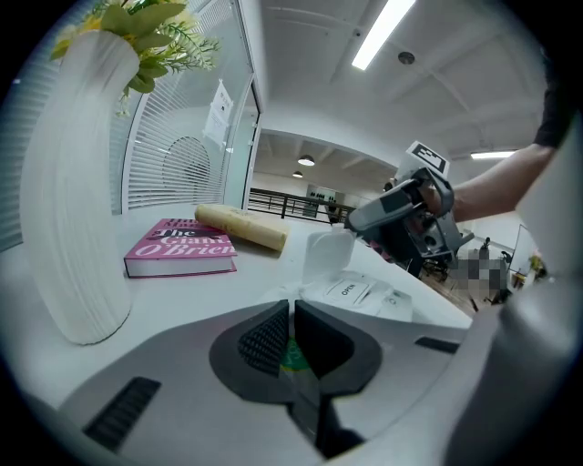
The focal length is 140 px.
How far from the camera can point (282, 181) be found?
3707 millimetres

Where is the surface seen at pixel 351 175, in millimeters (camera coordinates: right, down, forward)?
(1737, -1705, 3627)

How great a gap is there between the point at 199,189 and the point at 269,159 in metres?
3.134

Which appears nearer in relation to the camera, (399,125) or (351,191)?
(399,125)

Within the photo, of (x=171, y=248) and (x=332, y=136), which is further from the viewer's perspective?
(x=332, y=136)

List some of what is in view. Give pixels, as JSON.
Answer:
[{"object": "ribbed white vase", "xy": [77, 192]}, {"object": "small white label", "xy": [348, 290]}]

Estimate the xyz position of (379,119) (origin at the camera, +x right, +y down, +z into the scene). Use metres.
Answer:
(1.911, -2.484, 2.159)

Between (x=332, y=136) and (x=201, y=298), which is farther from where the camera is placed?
(x=332, y=136)

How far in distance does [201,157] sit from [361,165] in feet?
13.351

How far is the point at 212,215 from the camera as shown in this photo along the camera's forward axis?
0.924 ft

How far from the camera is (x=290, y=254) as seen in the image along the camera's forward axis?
32.0 centimetres

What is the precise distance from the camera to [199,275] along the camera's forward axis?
0.176 metres

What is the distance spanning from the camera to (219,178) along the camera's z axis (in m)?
1.206

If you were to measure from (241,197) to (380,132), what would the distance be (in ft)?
10.468

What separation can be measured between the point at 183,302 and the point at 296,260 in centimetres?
21.8

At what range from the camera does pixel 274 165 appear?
357.5 centimetres

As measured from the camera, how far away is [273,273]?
0.743 ft

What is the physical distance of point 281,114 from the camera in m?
2.112
